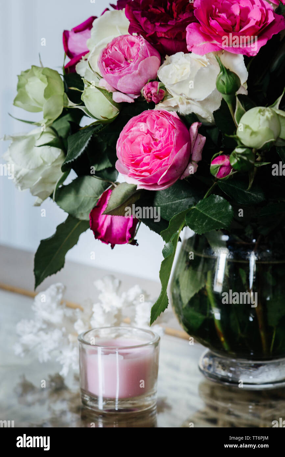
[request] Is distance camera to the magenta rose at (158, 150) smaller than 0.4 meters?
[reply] no
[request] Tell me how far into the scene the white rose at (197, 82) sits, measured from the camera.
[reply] Roughly 0.537 meters from the viewpoint.
